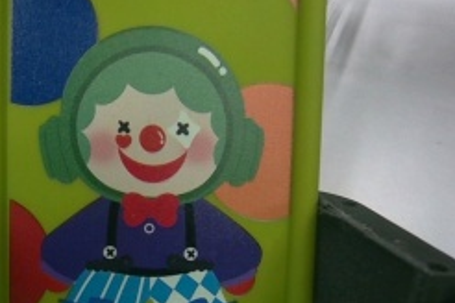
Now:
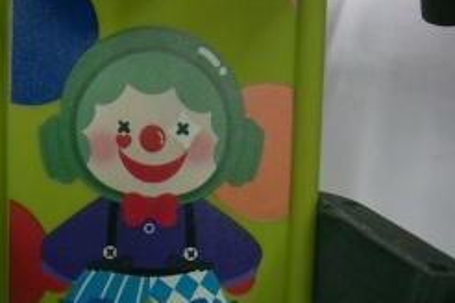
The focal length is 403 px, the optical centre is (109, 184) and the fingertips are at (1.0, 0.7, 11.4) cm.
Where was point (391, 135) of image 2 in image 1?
[392, 127]
